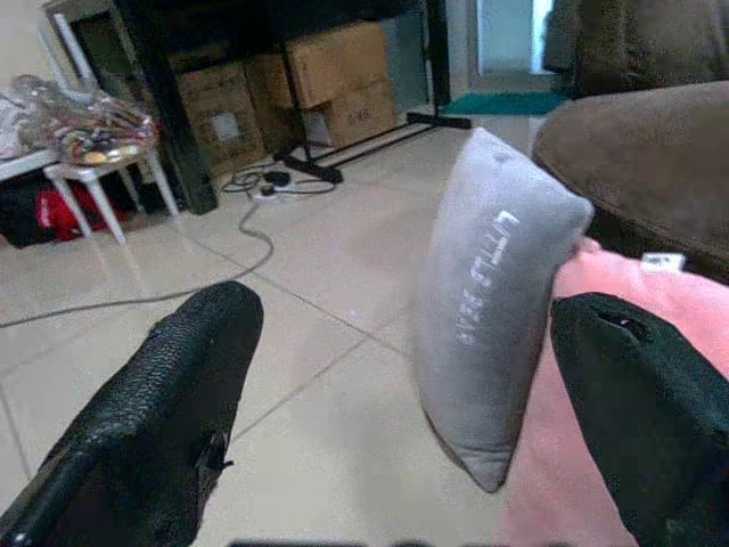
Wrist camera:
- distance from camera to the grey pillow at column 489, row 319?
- 0.485 m
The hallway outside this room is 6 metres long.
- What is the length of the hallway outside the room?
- The hallway is 6 metres long.
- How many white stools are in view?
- There is one white stool.
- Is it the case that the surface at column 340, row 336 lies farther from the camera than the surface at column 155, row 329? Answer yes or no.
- yes
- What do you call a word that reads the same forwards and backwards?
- It is called a palindrome.
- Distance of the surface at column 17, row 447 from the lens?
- 0.800 m
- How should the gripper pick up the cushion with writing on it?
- Squeeze it gently across its narrow side.
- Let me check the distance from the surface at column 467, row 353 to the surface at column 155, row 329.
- 0.472 m
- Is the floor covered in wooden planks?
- No, it's tiled.
